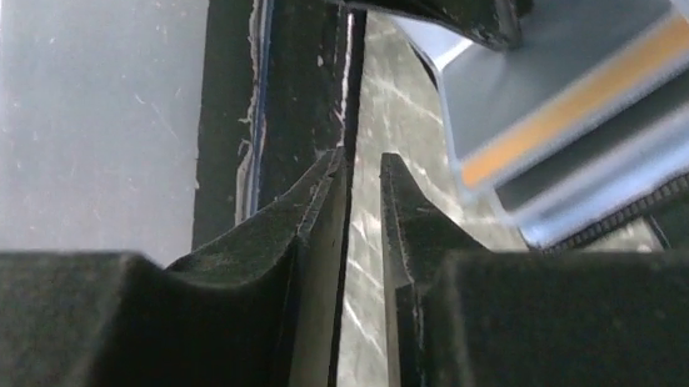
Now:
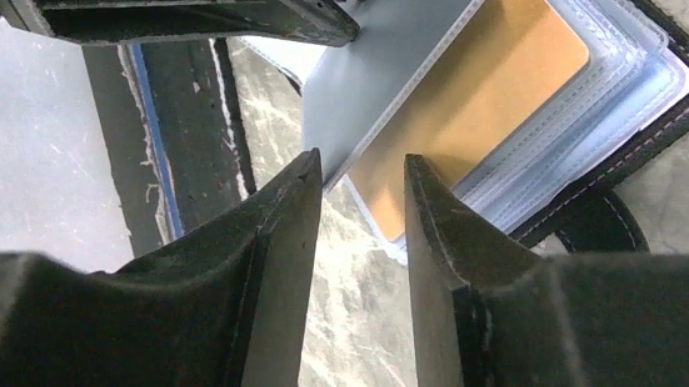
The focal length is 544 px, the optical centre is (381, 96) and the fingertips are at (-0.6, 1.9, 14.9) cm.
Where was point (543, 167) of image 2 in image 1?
[649, 160]
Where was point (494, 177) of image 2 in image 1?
[604, 163]
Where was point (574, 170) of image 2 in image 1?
[680, 165]
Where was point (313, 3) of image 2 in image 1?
[512, 8]
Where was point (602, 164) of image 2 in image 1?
out of view
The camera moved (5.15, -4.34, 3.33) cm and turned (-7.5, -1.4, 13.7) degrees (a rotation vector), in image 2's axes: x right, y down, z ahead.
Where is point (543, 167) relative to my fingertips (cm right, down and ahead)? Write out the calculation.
Match in image 1: (649, 160)
Lens distortion: small
Without the rotation = (649, 160) rotated by (7.5, 1.4, -13.7) degrees = (665, 22)
Disparity in y = 22 - 167 = -145 px
Pixels from centre = 22 - 96 = -74 px
Depth = (focal length * move down - pixels from centre * move ahead) / disparity = (544 * (-4.34) - (-74) * 3.33) / (-145) = (-2360.96 - (-246.42)) / (-145) = -2114.54 / (-145) = 14.6 cm
Right of the camera = (x - centre x) * depth / focal length = (543 - 381) * 14.6 / 544 = 4.3 cm
Down from the camera = (y - centre y) * depth / focal length = (167 - 96) * 14.6 / 544 = 1.9 cm
Offset = (right, down, depth) - fingertips = (4.3, 1.9, 14.6) - (-0.6, 1.9, 14.9) = (4.9, 0.0, -0.3) cm
If I closed now, would that point be between the fingertips? maybe
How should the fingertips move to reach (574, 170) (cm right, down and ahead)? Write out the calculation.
Match in image 1: (680, 165)
Lens distortion: small
Without the rotation = (680, 165) rotated by (7.5, 1.4, -13.7) degrees = (697, 19)
Disparity in y = 19 - 170 = -151 px
Pixels from centre = 19 - 96 = -77 px
Depth = (focal length * move down - pixels from centre * move ahead) / disparity = (544 * (-4.34) - (-77) * 3.33) / (-151) = (-2360.96 - (-256.41)) / (-151) = -2104.55 / (-151) = 13.9 cm
Right of the camera = (x - centre x) * depth / focal length = (574 - 381) * 13.9 / 544 = 4.9 cm
Down from the camera = (y - centre y) * depth / focal length = (170 - 96) * 13.9 / 544 = 1.9 cm
Offset = (right, down, depth) - fingertips = (4.9, 1.9, 13.9) - (-0.6, 1.9, 14.9) = (5.5, 0.0, -1.0) cm
If I closed now, would that point be between the fingertips? no
